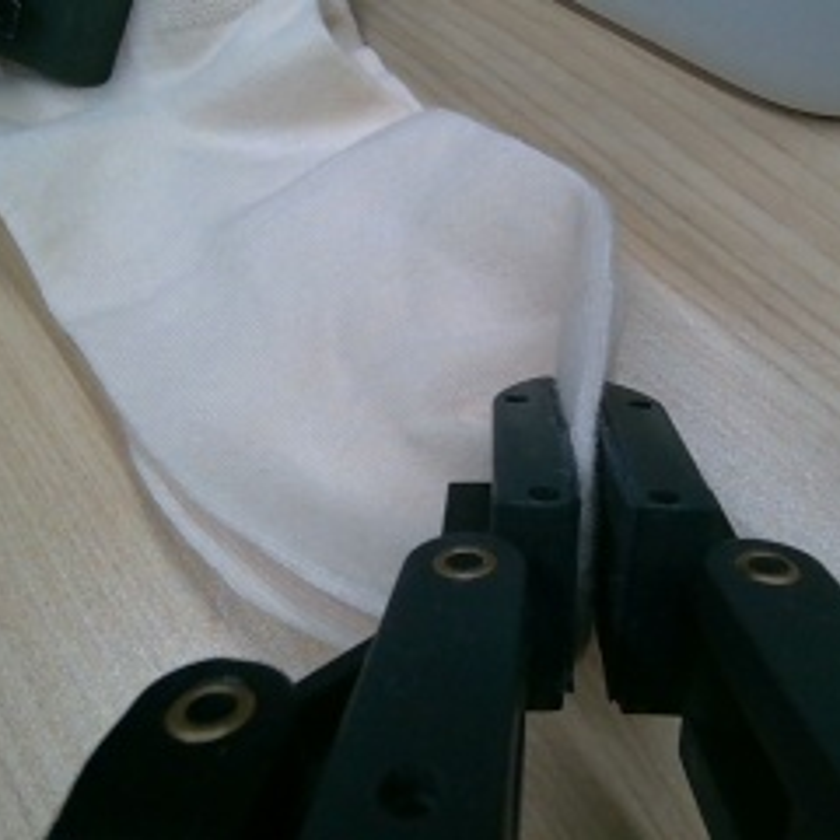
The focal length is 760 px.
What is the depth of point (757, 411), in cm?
11.9
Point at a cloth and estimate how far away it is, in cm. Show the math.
Position in the image: (316, 257)
Endpoints: (110, 398), (481, 128)
Size in pixels = √((481 - 110)² + (398 - 128)²) = 459 px
True size ≈ 7.8 cm
Distance = focal length × true size / size in pixels = 760 × 7.8 / 459 = 12.9 cm
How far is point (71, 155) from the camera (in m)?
0.16
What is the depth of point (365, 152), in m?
0.14
